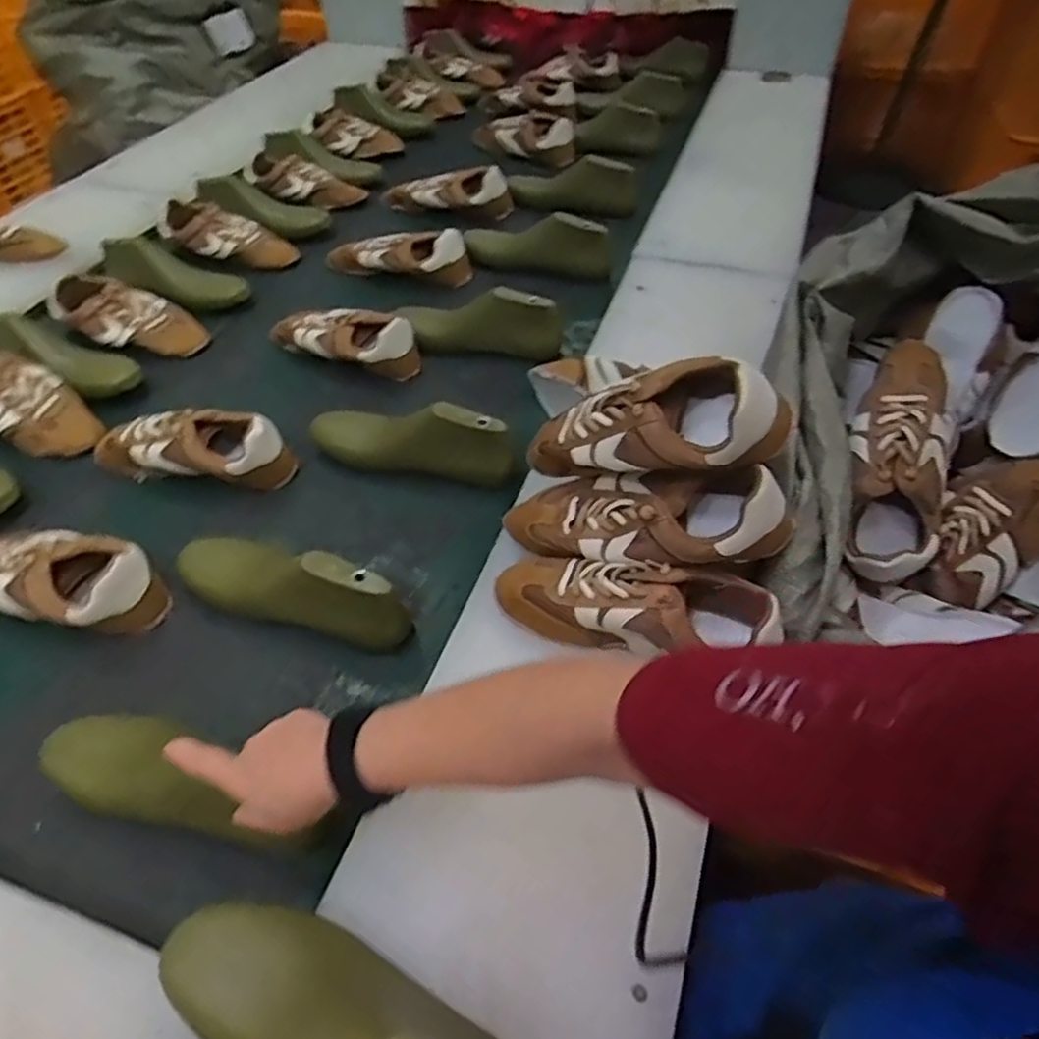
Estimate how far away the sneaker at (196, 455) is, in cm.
82.6
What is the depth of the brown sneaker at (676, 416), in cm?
59.5
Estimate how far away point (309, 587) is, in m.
0.635
